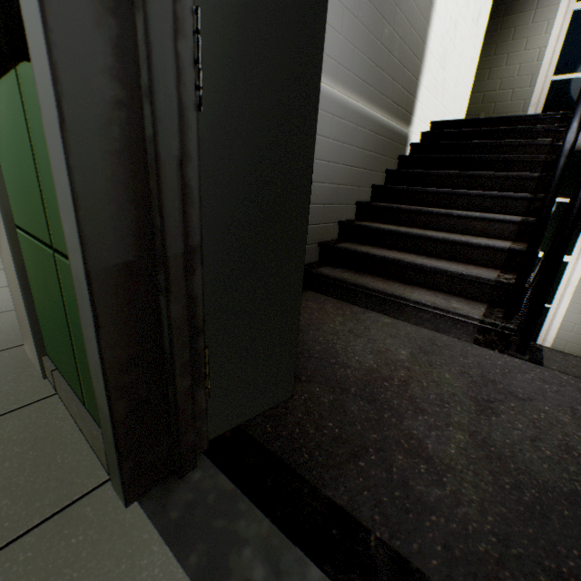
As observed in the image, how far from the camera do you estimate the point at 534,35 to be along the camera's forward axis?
4.36 meters

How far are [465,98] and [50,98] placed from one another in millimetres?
6213

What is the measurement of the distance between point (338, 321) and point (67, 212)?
61.6 inches

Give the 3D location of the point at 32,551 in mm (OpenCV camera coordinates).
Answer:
(-573, 579, 644)

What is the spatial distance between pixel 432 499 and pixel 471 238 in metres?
1.96

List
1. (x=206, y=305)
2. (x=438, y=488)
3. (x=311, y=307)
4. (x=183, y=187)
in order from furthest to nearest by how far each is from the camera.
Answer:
(x=311, y=307) > (x=438, y=488) > (x=206, y=305) > (x=183, y=187)

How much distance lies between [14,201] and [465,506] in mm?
1611

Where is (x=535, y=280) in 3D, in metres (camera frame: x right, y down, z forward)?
(1.82, -0.07, 2.17)

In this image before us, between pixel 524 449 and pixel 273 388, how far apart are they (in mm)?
894

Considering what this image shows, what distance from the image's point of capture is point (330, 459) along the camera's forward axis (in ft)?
3.00

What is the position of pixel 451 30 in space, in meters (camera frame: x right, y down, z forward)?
(2.01, -3.25, 3.63)

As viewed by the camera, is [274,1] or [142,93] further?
[274,1]

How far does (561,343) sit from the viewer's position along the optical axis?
494 centimetres

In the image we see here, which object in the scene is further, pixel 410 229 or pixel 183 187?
pixel 410 229

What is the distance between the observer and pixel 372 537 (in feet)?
2.35

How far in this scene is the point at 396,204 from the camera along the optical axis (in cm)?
288

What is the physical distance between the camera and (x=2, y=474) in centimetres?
80

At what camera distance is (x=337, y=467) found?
889 millimetres

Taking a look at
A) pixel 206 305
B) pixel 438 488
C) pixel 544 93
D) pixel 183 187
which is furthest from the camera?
pixel 544 93

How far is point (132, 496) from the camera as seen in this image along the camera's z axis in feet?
2.45

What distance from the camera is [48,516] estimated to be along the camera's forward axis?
2.33 ft

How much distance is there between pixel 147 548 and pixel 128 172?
32.2 inches
